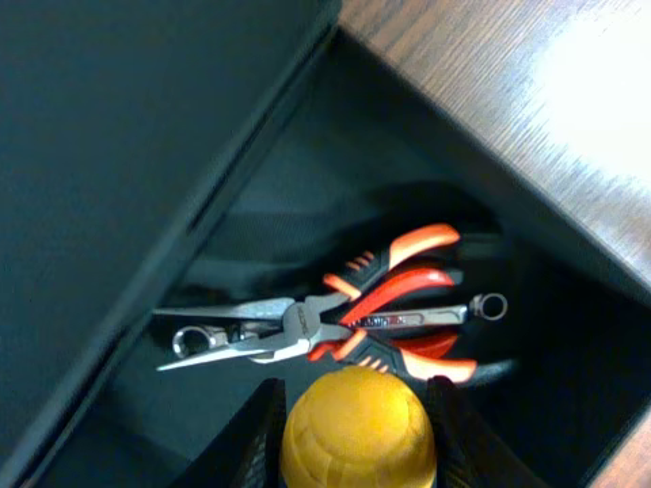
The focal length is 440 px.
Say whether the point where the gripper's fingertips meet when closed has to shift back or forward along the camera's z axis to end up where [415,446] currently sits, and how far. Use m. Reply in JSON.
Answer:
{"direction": "back", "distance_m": 0.019}

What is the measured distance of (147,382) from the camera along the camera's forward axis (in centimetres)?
22.1

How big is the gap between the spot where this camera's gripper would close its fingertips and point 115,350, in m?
0.096

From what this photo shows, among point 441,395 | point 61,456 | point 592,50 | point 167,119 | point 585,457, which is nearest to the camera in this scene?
point 441,395

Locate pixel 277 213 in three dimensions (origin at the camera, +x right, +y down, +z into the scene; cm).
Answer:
(-2.2, -1.4, 21.2)

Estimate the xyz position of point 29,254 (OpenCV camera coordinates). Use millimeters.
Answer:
(-89, 3, 140)

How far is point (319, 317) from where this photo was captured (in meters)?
0.206

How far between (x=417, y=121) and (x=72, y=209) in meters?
0.118

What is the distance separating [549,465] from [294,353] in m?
0.122

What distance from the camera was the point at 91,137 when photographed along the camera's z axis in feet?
0.447

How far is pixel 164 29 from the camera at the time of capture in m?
0.132

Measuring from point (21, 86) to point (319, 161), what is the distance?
0.113 meters

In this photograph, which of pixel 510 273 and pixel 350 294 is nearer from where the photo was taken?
pixel 350 294

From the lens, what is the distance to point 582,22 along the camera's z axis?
20.8cm

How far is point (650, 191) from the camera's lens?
0.230m

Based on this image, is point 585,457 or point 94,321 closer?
point 94,321

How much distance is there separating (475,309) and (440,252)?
1.46 inches

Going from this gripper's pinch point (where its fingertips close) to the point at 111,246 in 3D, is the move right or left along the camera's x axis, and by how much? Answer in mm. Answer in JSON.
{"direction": "left", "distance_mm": 68}

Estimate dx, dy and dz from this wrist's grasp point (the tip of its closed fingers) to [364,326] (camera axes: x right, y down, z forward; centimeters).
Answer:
(1.2, 0.5, 11.5)

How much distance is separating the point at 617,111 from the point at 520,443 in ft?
0.584

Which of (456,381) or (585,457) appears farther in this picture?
(456,381)

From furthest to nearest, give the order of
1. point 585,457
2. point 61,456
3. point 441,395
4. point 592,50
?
1. point 592,50
2. point 61,456
3. point 585,457
4. point 441,395

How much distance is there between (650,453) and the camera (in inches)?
10.45

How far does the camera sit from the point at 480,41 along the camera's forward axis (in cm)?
20.6

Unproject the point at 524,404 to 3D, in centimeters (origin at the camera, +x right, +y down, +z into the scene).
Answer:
(10.1, 8.2, 21.5)

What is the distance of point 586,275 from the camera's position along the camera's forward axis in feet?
0.639

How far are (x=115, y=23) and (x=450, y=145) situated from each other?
115 millimetres
